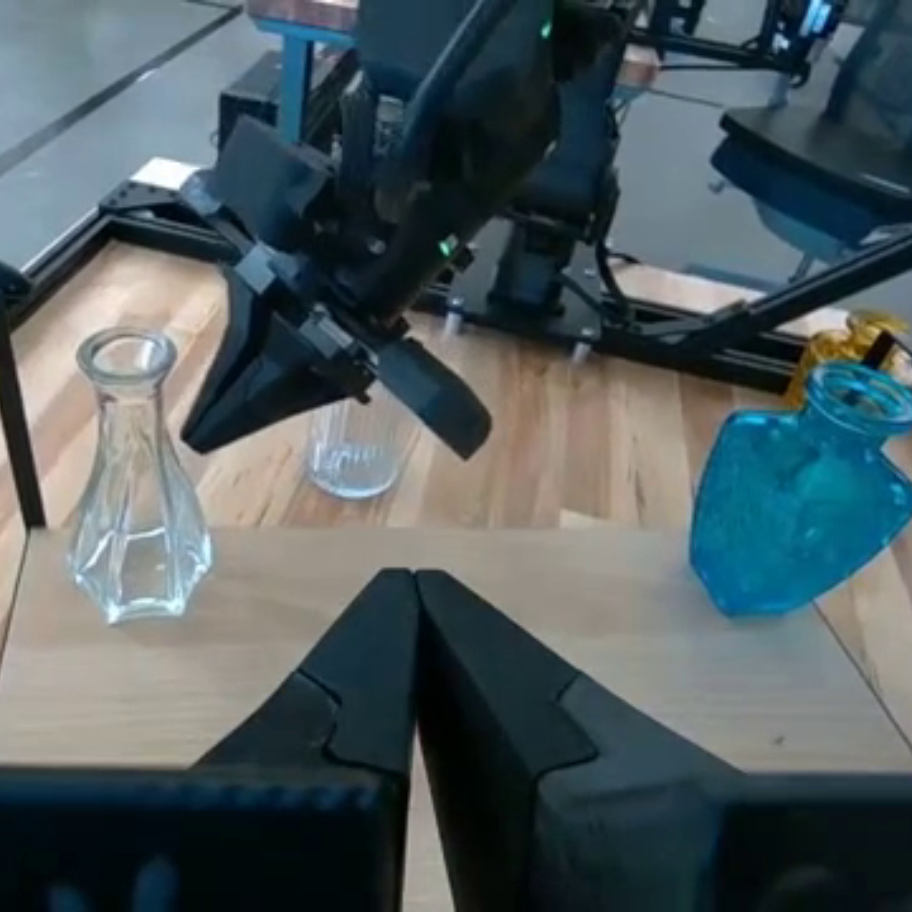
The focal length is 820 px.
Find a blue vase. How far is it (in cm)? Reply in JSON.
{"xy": [806, 497], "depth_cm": 36.3}
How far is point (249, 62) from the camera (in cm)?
402.6
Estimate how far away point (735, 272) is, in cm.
251.1
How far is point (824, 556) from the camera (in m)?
0.376
